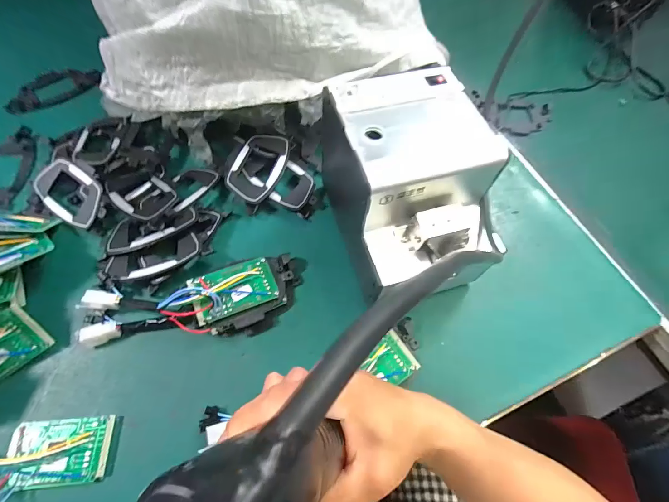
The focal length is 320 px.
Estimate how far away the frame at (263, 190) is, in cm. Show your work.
Opposite edges: (281, 136), (245, 201)
Physical size ≈ 9.3 cm
Size in the image = √((281 - 245)² + (201 - 136)²) = 74 px
Distance from the camera = focal length · physical size / size in the image = 320 · 9.3 / 74 = 40.2 cm
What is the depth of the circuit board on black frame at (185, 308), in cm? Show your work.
Opposite edges: (78, 330), (294, 288)
Physical size ≈ 21.6 cm
Size in the image = √((294 - 78)² + (330 - 288)²) = 220 px
Distance from the camera = focal length · physical size / size in the image = 320 · 21.6 / 220 = 31.4 cm
